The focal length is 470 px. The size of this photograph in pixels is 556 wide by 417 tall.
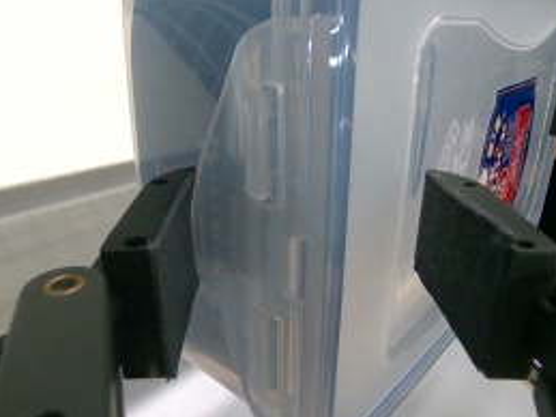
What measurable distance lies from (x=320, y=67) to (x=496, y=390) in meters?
0.522

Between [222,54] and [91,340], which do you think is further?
[222,54]

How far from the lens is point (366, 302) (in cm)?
13.5

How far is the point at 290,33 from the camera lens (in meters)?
0.091

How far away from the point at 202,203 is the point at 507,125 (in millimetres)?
147

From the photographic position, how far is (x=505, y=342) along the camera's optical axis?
8.2 cm

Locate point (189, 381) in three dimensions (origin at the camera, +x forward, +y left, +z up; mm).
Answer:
(354, 67, -132)

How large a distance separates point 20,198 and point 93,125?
0.471 feet

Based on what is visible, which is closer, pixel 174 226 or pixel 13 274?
pixel 174 226

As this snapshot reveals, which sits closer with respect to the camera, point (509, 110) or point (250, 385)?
point (250, 385)

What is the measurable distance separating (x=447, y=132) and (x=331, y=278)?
3.34 inches

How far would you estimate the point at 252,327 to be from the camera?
121 mm

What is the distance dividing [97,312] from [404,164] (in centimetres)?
9.4

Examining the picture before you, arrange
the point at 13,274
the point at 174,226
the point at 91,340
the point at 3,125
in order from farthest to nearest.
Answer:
the point at 3,125
the point at 13,274
the point at 174,226
the point at 91,340

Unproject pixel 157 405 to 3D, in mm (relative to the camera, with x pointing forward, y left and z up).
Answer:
(331, 86, -141)

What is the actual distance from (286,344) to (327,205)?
41 millimetres

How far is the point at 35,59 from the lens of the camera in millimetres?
540

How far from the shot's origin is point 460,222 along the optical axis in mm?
93

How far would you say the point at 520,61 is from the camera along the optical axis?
19.4 centimetres

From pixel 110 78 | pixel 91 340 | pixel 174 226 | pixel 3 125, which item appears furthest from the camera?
pixel 110 78

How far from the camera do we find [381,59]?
10.3 centimetres

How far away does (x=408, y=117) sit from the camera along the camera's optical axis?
12.9 cm

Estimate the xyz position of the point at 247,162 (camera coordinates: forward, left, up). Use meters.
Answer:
(0.102, 0.007, 0.010)
